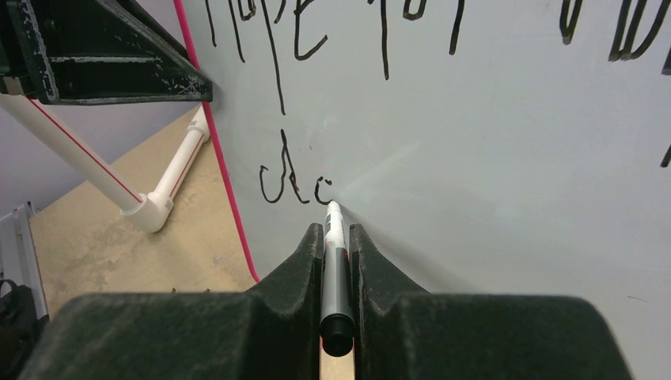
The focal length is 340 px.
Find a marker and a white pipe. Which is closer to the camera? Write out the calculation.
Marker: at (336, 324), depth ~ 9.0 cm
White pipe: at (31, 115), depth ~ 29.5 cm
Depths: 9.0 < 29.5
Closer: marker
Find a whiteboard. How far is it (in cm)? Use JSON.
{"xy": [485, 148], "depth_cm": 16.5}
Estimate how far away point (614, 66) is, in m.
0.129
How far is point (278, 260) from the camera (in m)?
0.281
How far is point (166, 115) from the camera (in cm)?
61.4
